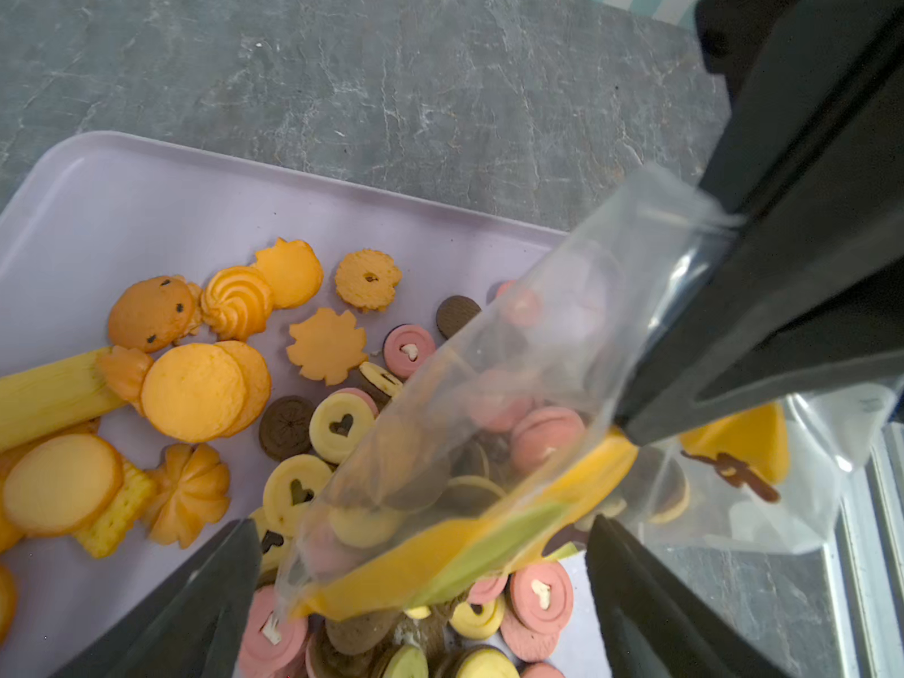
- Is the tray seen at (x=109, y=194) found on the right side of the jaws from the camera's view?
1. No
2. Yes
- 1
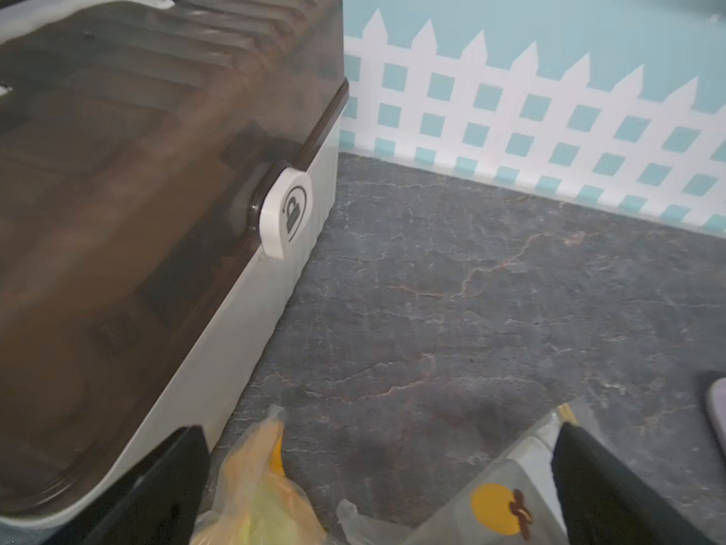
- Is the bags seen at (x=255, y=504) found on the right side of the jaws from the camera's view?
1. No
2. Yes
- 1
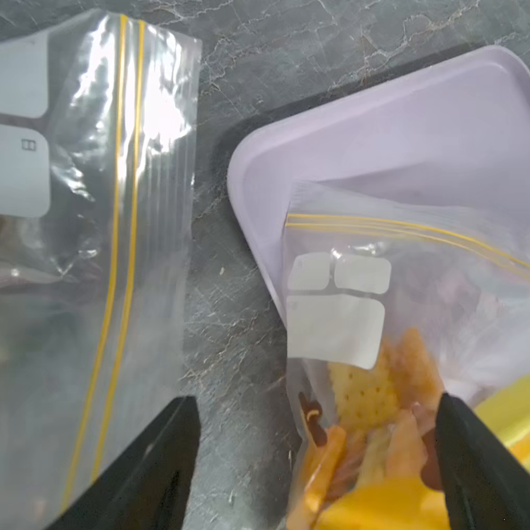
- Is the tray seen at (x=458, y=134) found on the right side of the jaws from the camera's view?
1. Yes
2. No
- 1
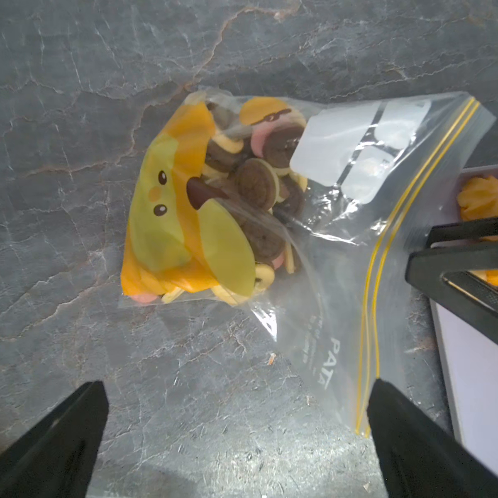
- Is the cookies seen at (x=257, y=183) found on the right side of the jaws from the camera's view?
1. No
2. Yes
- 2
